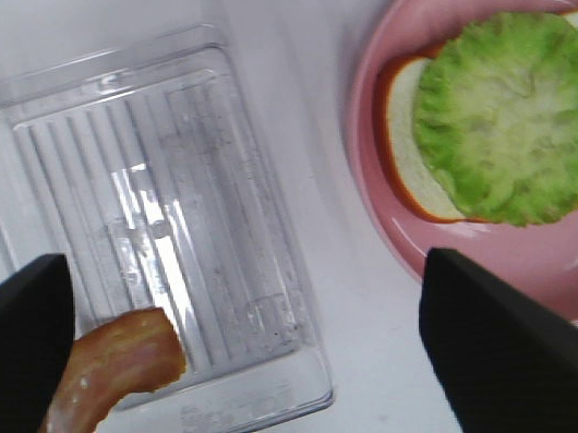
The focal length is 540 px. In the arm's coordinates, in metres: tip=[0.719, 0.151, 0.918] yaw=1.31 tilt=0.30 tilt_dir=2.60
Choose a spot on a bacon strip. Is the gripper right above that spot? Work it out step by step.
Bacon strip: at (132, 353)
Spot straight below the gripper: (210, 178)
Gap right in the image ≈ -0.041 m
Gap up in the image ≈ -0.098 m
Image right, in the arm's axes = (cos(yaw), sin(yaw)) = (cos(1.31), sin(1.31)) = (0.258, 0.966)
Image up, in the arm's axes = (-sin(yaw), cos(yaw)) = (-0.966, 0.258)
Move = gap right · image right + gap up · image up = -0.041 · (0.258, 0.966) + (-0.098) · (-0.966, 0.258) = (0.084, -0.065) m
New position = tip + move = (0.719, 0.151) + (0.084, -0.065) = (0.803, 0.086) m
Length of the move = √(0.084² + (-0.065)²) = 0.106 m
Lined up (within 0.02 m)? 0.106 ≥ 0.02, so no
